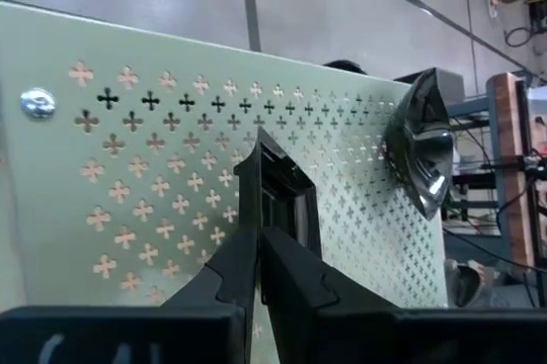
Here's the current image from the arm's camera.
Input: By how much, and which way, is the small square black plate located at (284, 195) off to the side of the gripper in centimeters?
Output: 1.1 cm to the right
Input: In the approach direction, what's the distance between the fingertips and the small square black plate located at (284, 195) in centimeters?
Output: 3.0 cm
